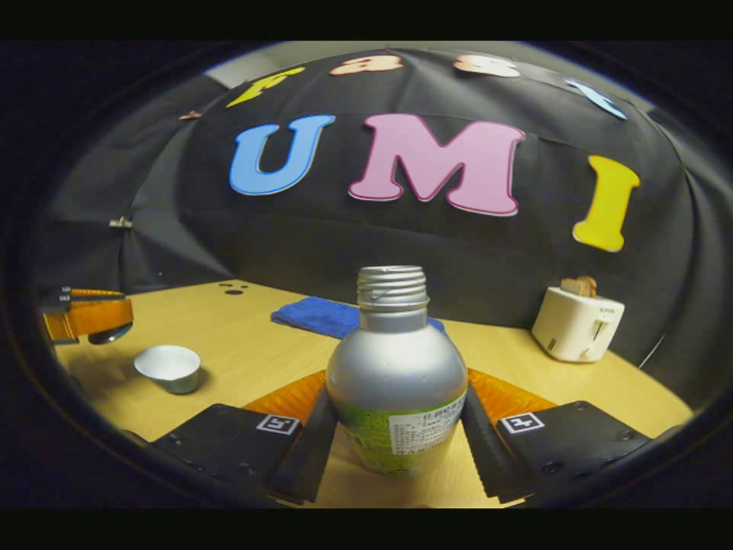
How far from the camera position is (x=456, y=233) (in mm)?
489

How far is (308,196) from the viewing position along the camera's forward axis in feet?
1.829

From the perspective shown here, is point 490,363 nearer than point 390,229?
Yes

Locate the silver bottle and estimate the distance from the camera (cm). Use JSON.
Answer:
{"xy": [396, 382], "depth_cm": 8.2}

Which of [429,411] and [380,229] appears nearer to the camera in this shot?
[429,411]

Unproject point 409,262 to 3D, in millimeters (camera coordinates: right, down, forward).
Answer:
(97, -33, 542)

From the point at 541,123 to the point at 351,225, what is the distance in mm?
561

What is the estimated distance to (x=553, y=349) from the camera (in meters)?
0.361

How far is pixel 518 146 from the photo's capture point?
38.6 cm

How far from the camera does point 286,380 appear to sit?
0.264m

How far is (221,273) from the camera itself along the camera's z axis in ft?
2.121

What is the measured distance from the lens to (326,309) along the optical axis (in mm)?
508

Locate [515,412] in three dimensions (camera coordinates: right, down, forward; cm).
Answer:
(6.1, 6.7, 7.2)

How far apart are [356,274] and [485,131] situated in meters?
0.497

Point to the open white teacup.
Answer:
(168,367)

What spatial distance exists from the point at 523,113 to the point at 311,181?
21.97 inches

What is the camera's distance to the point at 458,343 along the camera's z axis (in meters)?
0.430

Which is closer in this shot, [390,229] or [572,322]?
[572,322]

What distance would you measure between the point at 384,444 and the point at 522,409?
0.066 meters
